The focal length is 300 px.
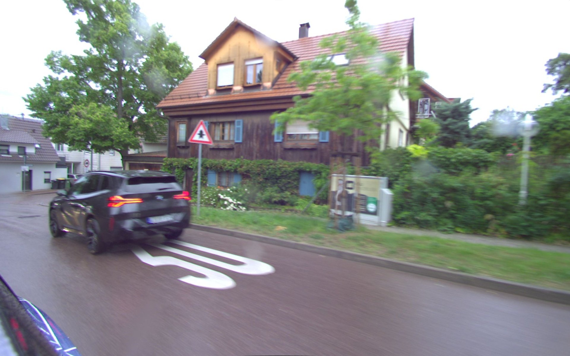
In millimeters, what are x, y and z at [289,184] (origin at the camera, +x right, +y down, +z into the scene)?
(413, 321, 13730)

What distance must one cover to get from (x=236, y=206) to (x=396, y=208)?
676 cm

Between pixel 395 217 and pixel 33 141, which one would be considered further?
pixel 33 141

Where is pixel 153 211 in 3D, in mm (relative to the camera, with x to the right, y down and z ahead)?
(-2225, 591, 5198)

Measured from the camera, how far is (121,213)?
5112mm

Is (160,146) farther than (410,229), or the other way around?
(160,146)

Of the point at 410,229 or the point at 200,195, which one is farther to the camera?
the point at 410,229

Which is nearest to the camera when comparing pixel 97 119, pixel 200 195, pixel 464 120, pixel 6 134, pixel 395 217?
pixel 200 195

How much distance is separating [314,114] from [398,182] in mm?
6035

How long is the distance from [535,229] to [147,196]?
29.0ft

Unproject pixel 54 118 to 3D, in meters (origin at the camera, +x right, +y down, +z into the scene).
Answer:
(-15.99, -4.01, 20.98)

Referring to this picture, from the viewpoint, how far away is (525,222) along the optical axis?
736 cm

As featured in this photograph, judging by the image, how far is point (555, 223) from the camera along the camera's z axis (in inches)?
284

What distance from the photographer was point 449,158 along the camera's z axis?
10.6 m

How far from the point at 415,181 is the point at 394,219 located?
133cm

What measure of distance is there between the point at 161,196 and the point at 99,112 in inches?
652

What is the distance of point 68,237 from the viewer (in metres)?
7.20

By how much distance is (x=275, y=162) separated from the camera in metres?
14.0

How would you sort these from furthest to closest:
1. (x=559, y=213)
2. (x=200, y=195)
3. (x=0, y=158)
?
(x=0, y=158), (x=559, y=213), (x=200, y=195)

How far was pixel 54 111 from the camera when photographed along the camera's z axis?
20.2 m

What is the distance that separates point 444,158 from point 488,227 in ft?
10.5

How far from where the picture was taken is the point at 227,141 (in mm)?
15947

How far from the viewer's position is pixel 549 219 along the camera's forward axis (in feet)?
23.3
